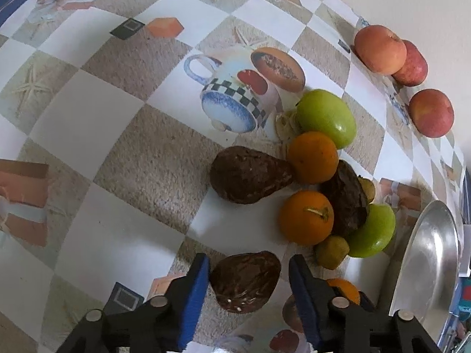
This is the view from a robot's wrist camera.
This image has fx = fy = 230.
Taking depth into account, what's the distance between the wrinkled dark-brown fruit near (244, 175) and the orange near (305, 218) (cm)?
It's about 4.4cm.

